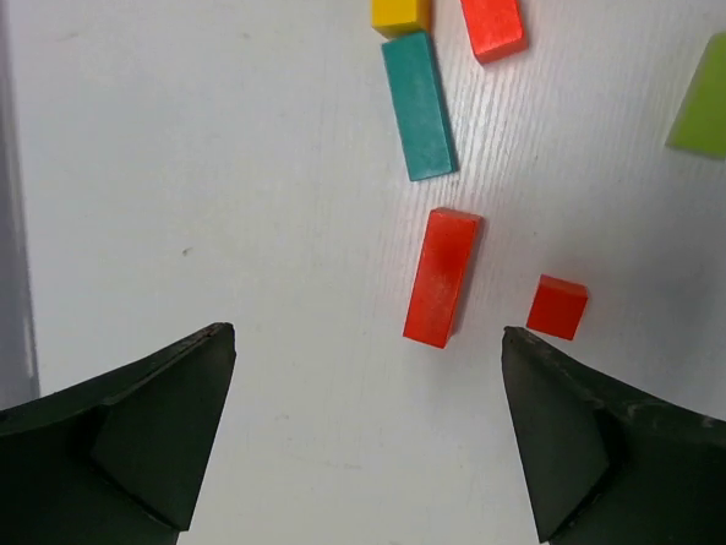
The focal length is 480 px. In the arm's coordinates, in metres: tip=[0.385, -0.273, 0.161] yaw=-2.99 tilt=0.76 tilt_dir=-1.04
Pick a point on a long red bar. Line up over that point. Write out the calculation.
Long red bar: at (441, 276)
Where the gripper would land: (448, 273)
Offset right in the picture ≈ -0.004 m
Offset up in the picture ≈ -0.002 m
Picture right, in the arm's axes = (cos(yaw), sin(yaw)) = (cos(-2.99), sin(-2.99)) = (-0.989, -0.151)
Picture up, in the arm's axes = (-sin(yaw), cos(yaw)) = (0.151, -0.989)
Move = offset right × picture right + offset up × picture up = -0.004 × (-0.989, -0.151) + (-0.002) × (0.151, -0.989) = (0.004, 0.003) m
New position = tip + move = (0.385, -0.273) + (0.004, 0.003) = (0.389, -0.270) m
Length of the move = √(0.004² + 0.003²) = 0.005 m
Already lined up (within 0.02 m)? 0.005 < 0.02, so yes
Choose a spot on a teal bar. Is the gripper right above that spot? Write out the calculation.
Teal bar: at (419, 104)
Where the gripper would land: (448, 273)
Offset right in the picture ≈ -0.021 m
Offset up in the picture ≈ 0.090 m
Picture right, in the arm's axes = (cos(yaw), sin(yaw)) = (cos(-2.99), sin(-2.99)) = (-0.989, -0.151)
Picture up, in the arm's axes = (-sin(yaw), cos(yaw)) = (0.151, -0.989)
Move = offset right × picture right + offset up × picture up = -0.021 × (-0.989, -0.151) + 0.090 × (0.151, -0.989) = (0.034, -0.086) m
New position = tip + move = (0.385, -0.273) + (0.034, -0.086) = (0.419, -0.359) m
Length of the move = √(0.034² + (-0.086)²) = 0.092 m
Lined up (within 0.02 m)? 0.092 ≥ 0.02, so no
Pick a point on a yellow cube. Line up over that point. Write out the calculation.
Yellow cube: at (402, 5)
Where the gripper would land: (448, 273)
Offset right in the picture ≈ -0.027 m
Offset up in the picture ≈ 0.137 m
Picture right, in the arm's axes = (cos(yaw), sin(yaw)) = (cos(-2.99), sin(-2.99)) = (-0.989, -0.151)
Picture up, in the arm's axes = (-sin(yaw), cos(yaw)) = (0.151, -0.989)
Move = offset right × picture right + offset up × picture up = -0.027 × (-0.989, -0.151) + 0.137 × (0.151, -0.989) = (0.047, -0.131) m
New position = tip + move = (0.385, -0.273) + (0.047, -0.131) = (0.432, -0.404) m
Length of the move = √(0.047² + (-0.131)²) = 0.139 m
Already lined up (within 0.02 m)? 0.139 ≥ 0.02, so no
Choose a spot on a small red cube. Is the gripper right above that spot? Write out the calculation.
Small red cube: at (557, 306)
Where the gripper would land: (448, 273)
Offset right in the picture ≈ 0.057 m
Offset up in the picture ≈ -0.014 m
Picture right, in the arm's axes = (cos(yaw), sin(yaw)) = (cos(-2.99), sin(-2.99)) = (-0.989, -0.151)
Picture up, in the arm's axes = (-sin(yaw), cos(yaw)) = (0.151, -0.989)
Move = offset right × picture right + offset up × picture up = 0.057 × (-0.989, -0.151) + (-0.014) × (0.151, -0.989) = (-0.058, 0.005) m
New position = tip + move = (0.385, -0.273) + (-0.058, 0.005) = (0.327, -0.268) m
Length of the move = √((-0.058)² + 0.005²) = 0.058 m
Lined up (within 0.02 m)? 0.058 ≥ 0.02, so no
